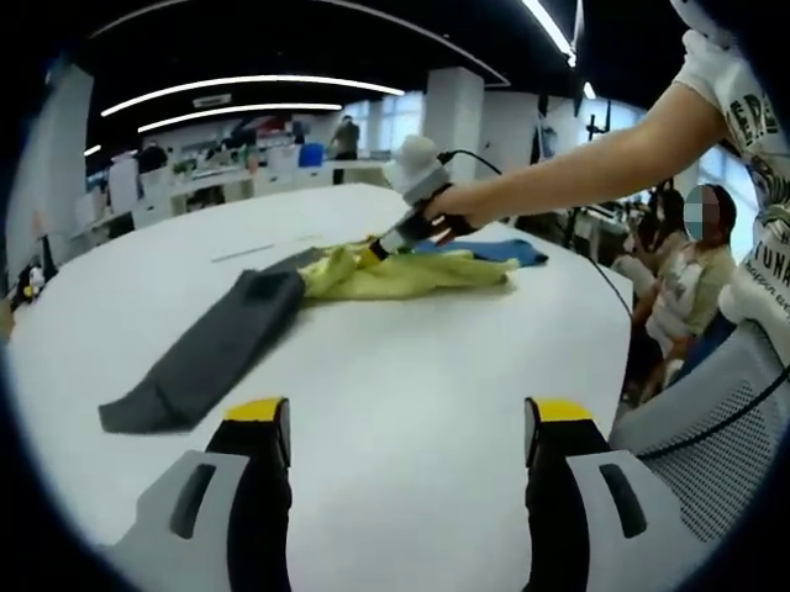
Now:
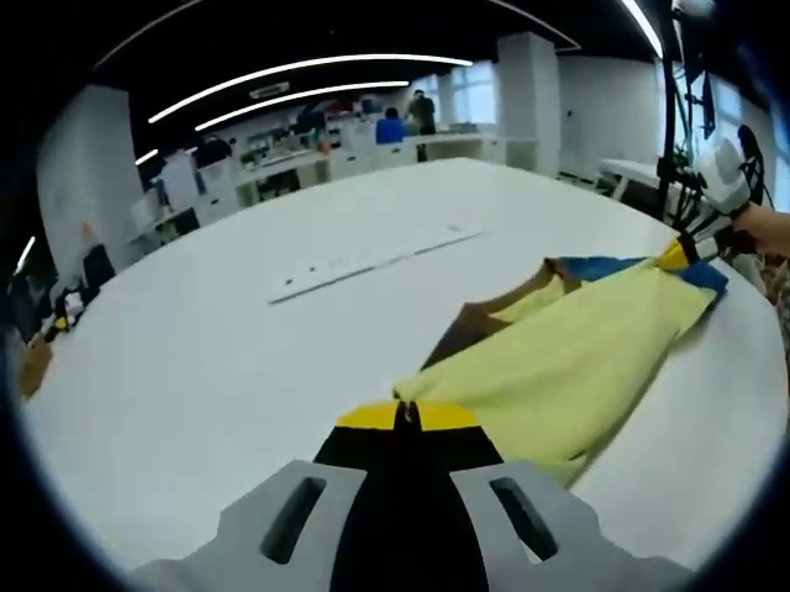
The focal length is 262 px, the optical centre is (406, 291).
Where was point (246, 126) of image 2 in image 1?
[183, 134]
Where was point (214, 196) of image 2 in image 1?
[150, 203]
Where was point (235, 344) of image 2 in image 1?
[191, 281]
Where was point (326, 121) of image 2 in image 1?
[257, 139]
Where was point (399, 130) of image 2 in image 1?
[320, 155]
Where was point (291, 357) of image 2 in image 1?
[224, 281]
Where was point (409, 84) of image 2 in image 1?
[342, 108]
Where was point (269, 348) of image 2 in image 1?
[212, 279]
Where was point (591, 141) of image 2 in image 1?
[505, 170]
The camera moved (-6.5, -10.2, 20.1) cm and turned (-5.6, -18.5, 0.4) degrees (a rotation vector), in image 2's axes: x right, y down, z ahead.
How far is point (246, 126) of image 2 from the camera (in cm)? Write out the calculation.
In image 1: (183, 134)
Lens distortion: too large to triangulate
Estimated depth ~ 372.9 cm
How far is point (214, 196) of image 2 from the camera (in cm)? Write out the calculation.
In image 1: (150, 203)
Lens distortion: too large to triangulate
Estimated depth ~ 159.8 cm
